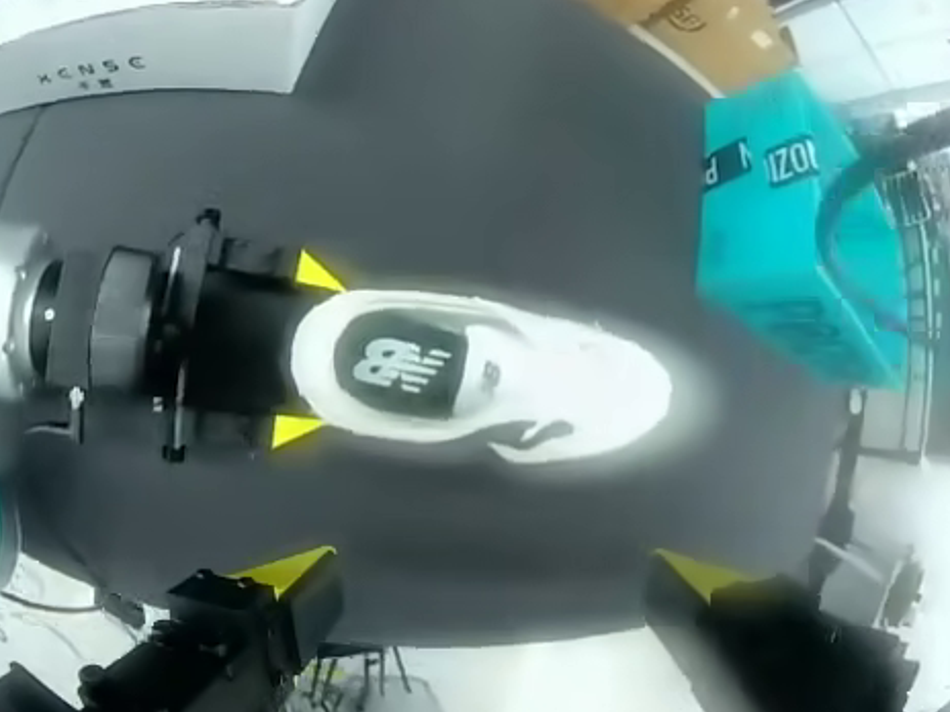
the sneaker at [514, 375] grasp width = 8 centimetres.
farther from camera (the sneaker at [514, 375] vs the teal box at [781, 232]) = The teal box.
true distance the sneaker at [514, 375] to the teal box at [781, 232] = 31 centimetres.
